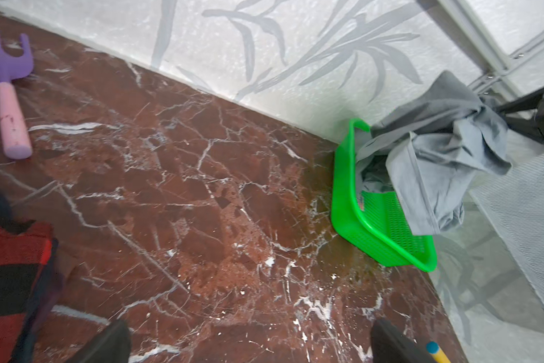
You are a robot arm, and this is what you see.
1. Should the gripper move to the right or to the left in order to pull away from the pink handle seen at (13, 128)?
1) right
2) left
1
2. Would the fingertips stop short of being level with the pink handle seen at (13, 128) if the gripper moved 50cm the way it points?
1) Yes
2) No
2
